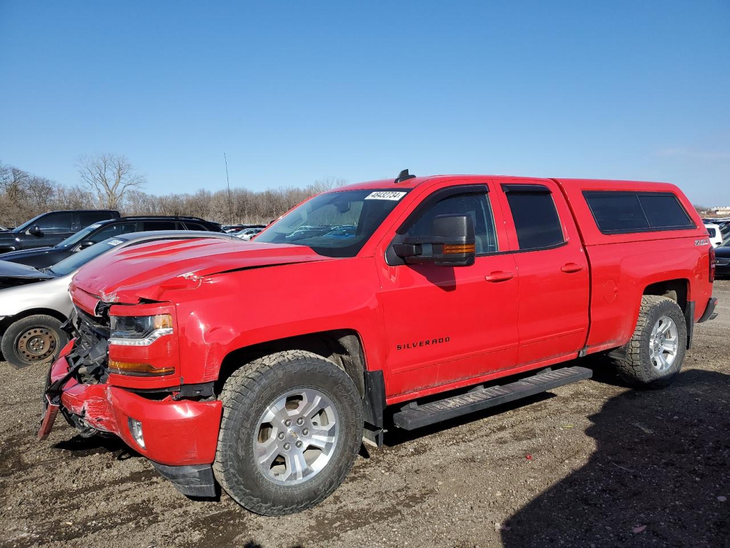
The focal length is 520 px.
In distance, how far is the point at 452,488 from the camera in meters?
3.28

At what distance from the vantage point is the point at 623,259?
461 cm

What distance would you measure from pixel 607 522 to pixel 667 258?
306 cm

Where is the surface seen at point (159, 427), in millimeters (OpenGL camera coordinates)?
(-1036, -777, -2609)

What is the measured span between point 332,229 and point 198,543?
7.30ft

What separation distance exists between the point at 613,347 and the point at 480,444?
69.6 inches

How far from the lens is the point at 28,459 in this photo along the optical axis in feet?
12.2

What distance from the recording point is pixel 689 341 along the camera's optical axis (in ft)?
17.9

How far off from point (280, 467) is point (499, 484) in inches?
55.9

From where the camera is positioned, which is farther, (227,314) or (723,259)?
(723,259)

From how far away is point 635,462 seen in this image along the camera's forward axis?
3.61m

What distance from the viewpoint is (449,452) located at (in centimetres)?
382

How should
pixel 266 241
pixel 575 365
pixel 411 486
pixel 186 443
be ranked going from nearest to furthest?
pixel 186 443
pixel 411 486
pixel 266 241
pixel 575 365

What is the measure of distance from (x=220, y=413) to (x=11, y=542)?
52.1 inches

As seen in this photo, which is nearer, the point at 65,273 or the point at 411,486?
the point at 411,486

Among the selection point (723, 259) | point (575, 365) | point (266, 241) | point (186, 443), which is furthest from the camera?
point (723, 259)

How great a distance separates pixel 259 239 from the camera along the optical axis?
14.6 feet

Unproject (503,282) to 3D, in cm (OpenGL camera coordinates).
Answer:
(102, -7, -381)

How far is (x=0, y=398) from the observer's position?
5051mm

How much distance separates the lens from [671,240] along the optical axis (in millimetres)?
5141

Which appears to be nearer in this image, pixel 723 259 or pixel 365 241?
pixel 365 241

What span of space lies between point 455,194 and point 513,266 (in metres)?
0.69

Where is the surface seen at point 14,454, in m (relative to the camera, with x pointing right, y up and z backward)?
(-2.59, -1.33, -3.81)
